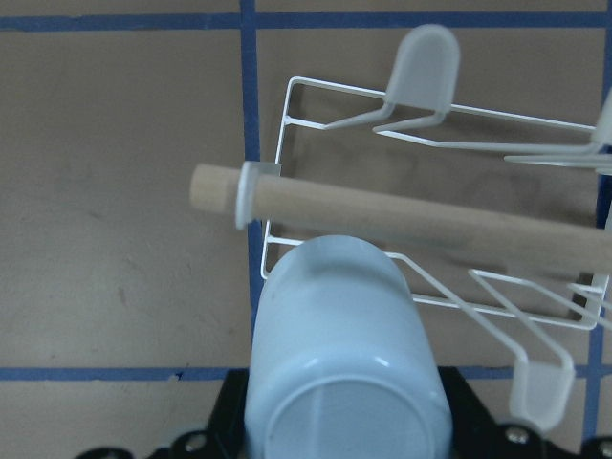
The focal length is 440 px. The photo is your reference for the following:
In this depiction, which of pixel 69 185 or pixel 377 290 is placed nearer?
pixel 377 290

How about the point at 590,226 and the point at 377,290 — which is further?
the point at 590,226

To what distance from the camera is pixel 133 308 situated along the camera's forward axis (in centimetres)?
31.0

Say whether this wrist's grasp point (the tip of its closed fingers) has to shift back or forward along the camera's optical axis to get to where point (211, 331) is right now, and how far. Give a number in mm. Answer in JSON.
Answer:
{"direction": "forward", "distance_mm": 152}

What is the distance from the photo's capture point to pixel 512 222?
128 millimetres

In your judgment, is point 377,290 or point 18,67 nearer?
point 377,290

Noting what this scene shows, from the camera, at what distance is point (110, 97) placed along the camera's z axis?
293mm

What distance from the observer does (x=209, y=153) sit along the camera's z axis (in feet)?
0.975

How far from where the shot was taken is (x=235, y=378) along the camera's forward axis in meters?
0.145

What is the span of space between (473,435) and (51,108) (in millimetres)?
308

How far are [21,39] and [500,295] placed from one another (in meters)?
0.362

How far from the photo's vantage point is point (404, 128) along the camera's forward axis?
0.960ft

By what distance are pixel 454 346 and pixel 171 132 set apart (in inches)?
9.58

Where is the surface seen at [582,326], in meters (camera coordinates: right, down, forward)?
(0.191, 0.067, 0.308)

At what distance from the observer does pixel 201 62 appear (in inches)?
11.41

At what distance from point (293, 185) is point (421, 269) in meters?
0.199

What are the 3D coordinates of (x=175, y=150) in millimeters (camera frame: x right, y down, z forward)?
(-88, -53, 297)

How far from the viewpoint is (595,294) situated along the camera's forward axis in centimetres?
30.4

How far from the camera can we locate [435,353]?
31.3 centimetres

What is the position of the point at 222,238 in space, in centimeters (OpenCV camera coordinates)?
(-5.9, 0.6, 30.4)

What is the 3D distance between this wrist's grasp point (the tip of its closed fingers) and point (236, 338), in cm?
16.5

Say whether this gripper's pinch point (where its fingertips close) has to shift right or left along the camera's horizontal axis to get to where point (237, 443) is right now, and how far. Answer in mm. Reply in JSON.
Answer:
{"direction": "left", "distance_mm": 32}

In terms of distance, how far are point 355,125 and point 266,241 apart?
3.78 inches

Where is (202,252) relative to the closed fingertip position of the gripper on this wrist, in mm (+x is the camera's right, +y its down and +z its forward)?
(-84, -42, 145)

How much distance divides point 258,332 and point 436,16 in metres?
0.240
